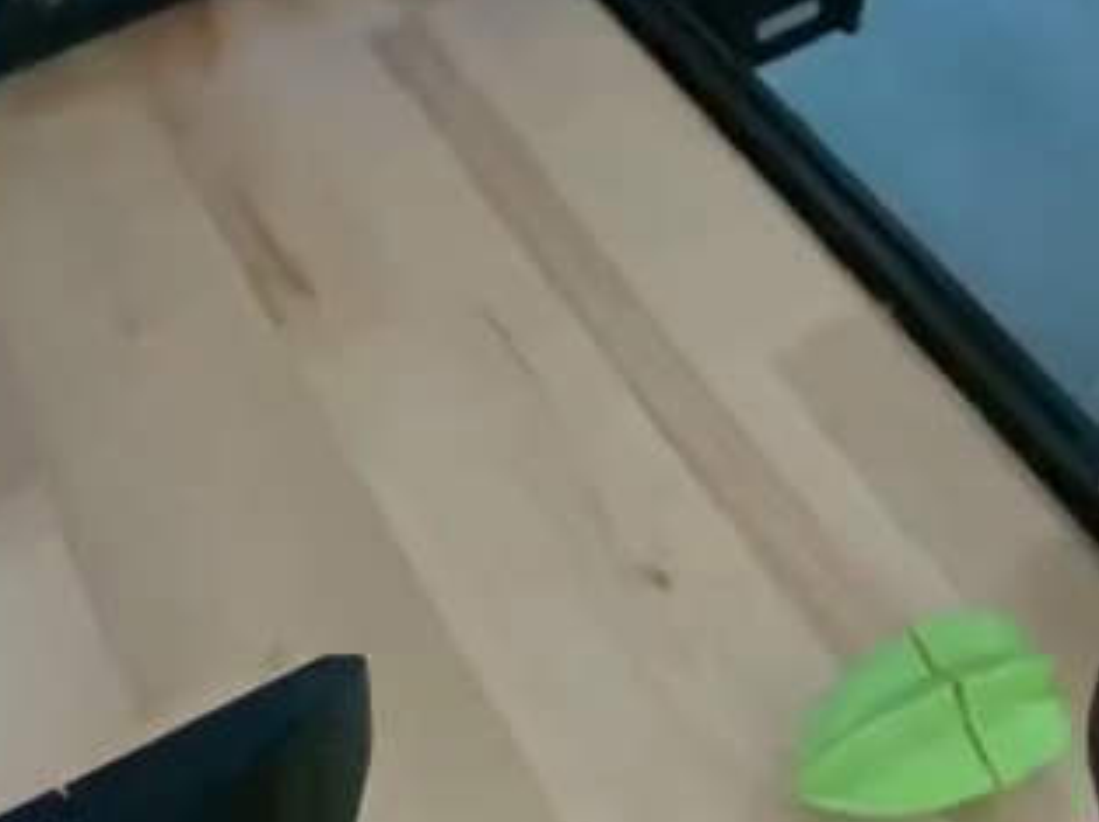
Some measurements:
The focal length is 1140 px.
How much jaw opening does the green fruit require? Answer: 48 mm.
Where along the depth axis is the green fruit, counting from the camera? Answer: 306 mm.
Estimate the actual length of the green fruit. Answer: 80 mm.
